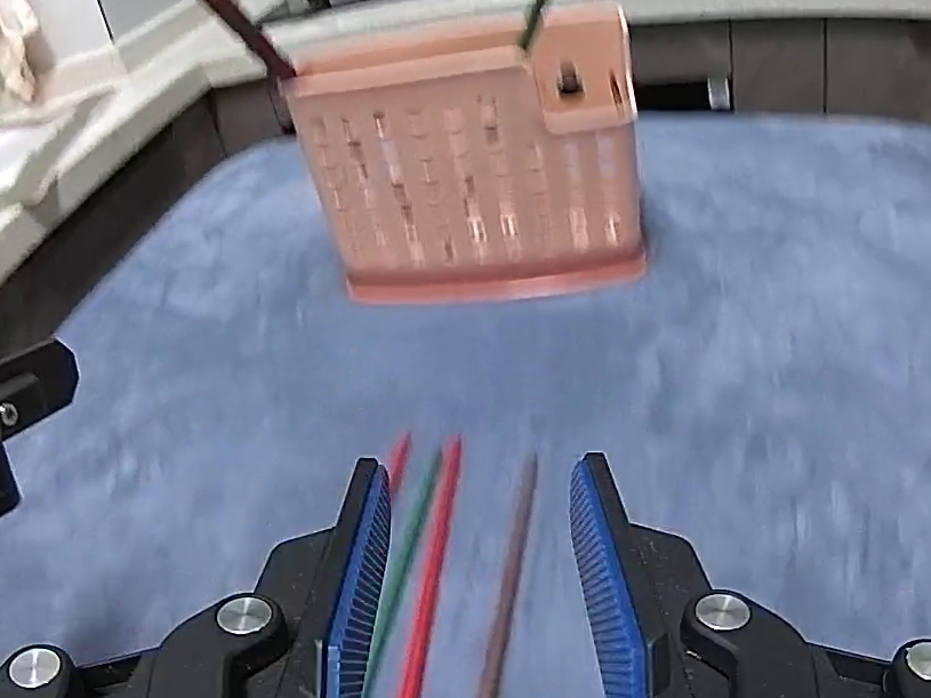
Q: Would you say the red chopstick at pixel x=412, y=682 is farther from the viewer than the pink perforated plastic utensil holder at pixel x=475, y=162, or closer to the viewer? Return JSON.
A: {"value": "closer"}
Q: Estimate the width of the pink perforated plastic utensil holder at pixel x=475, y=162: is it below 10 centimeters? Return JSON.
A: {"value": false}
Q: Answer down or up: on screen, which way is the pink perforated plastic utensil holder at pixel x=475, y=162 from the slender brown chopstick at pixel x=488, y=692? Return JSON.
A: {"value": "up"}
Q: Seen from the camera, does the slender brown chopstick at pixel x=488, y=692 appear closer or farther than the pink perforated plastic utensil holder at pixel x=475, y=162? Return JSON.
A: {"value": "closer"}
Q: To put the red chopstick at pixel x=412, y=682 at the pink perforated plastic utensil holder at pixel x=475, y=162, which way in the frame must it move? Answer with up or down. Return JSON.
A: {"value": "up"}
